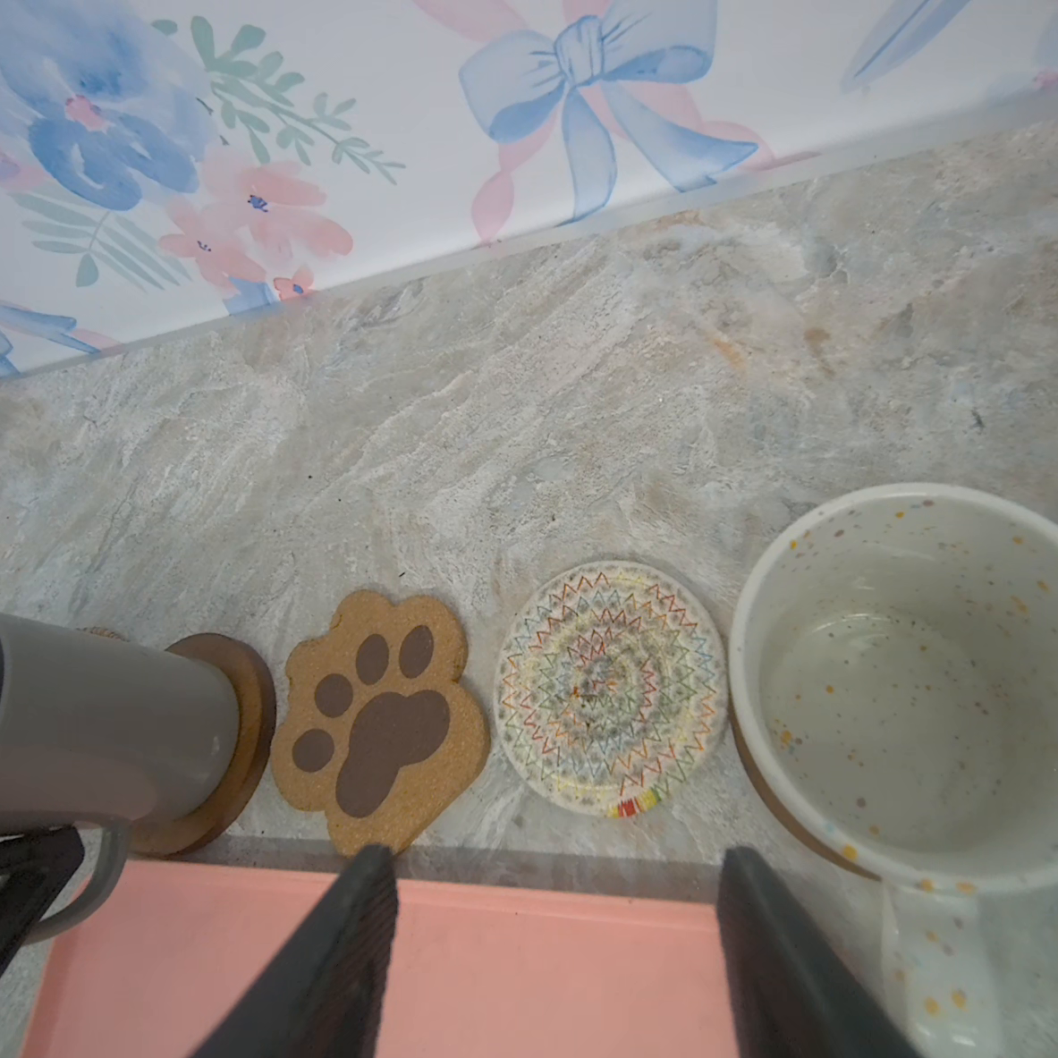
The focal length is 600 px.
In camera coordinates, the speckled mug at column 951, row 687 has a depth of 0.213 m.
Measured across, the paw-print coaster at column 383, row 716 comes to 0.113 m.
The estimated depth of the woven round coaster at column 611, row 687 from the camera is 0.265 m.
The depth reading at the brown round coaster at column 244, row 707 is 0.321 m.
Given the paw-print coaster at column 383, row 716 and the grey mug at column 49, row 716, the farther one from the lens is the paw-print coaster.
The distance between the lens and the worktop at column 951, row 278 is 0.289 m.
